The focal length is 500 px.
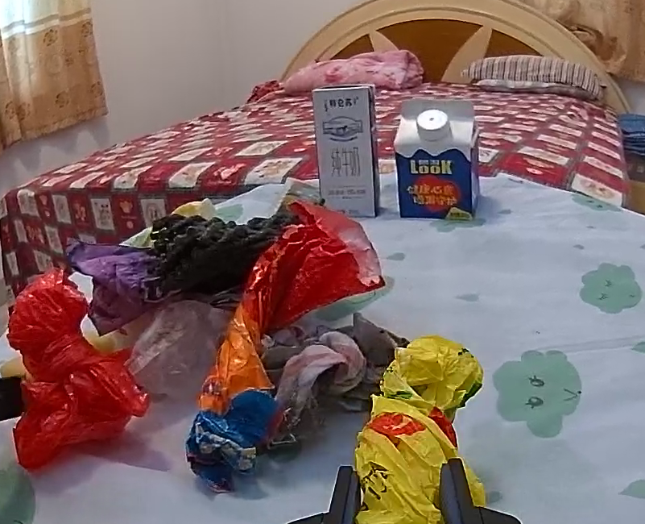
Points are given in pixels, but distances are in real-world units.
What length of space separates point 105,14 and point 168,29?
0.47m

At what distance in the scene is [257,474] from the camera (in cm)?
19.1

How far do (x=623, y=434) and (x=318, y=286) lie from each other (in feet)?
0.50

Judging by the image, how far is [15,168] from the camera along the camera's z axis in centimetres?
210.5

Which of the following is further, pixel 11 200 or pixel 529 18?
pixel 529 18

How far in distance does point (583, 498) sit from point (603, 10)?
8.342 ft

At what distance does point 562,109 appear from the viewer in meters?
1.41

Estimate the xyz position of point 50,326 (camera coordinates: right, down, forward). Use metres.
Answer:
(-0.123, 0.023, 0.198)

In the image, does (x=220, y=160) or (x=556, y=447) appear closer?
(x=556, y=447)

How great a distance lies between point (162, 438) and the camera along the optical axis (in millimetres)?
217

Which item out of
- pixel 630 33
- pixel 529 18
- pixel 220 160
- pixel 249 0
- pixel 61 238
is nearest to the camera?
pixel 220 160

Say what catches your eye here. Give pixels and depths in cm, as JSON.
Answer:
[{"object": "shiny red bag", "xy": [312, 268], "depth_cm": 22.8}, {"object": "grey rag", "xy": [332, 358], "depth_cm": 20.0}, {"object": "yellow plastic bag", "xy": [413, 471], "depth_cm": 11.0}, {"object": "table", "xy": [642, 390], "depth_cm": 19.8}, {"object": "orange-and-blue wrapper", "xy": [231, 405], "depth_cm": 19.6}, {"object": "purple bag", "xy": [118, 277], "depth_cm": 26.0}]

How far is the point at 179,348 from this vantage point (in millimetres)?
246

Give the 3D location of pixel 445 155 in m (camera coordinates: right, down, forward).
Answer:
(0.109, -0.100, 0.438)

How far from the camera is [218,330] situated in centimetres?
25.8

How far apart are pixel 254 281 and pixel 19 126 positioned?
2.37 metres

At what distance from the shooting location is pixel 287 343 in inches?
8.73

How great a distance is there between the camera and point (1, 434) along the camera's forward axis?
211 mm
